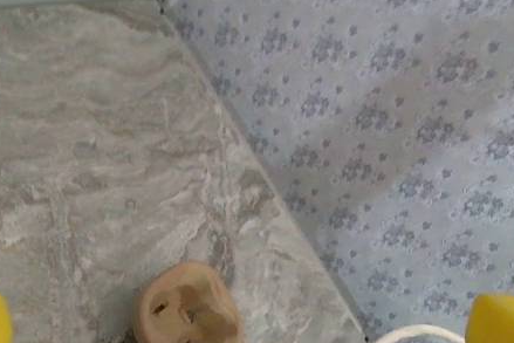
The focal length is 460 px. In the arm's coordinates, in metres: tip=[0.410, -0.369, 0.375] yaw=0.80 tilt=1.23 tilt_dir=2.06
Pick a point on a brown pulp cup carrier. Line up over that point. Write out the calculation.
Brown pulp cup carrier: at (187, 324)
Where the gripper would land: below the image
Offset right in the image ~ 0.211 m
Offset up in the image ~ 0.120 m
Image right, in the arm's axes = (cos(yaw), sin(yaw)) = (cos(0.80), sin(0.80)) = (0.697, 0.717)
Image up, in the arm's axes = (-sin(yaw), cos(yaw)) = (-0.717, 0.697)
Move = offset right * image right + offset up * image up = 0.211 * (0.697, 0.717) + 0.120 * (-0.717, 0.697) = (0.061, 0.235) m
New position = tip + move = (0.410, -0.369) + (0.061, 0.235) = (0.471, -0.134) m
Distance to move = sqrt(0.061**2 + 0.235**2) = 0.243 m
Lined up to begin with (within 0.02 m)? 0.243 >= 0.02, so no
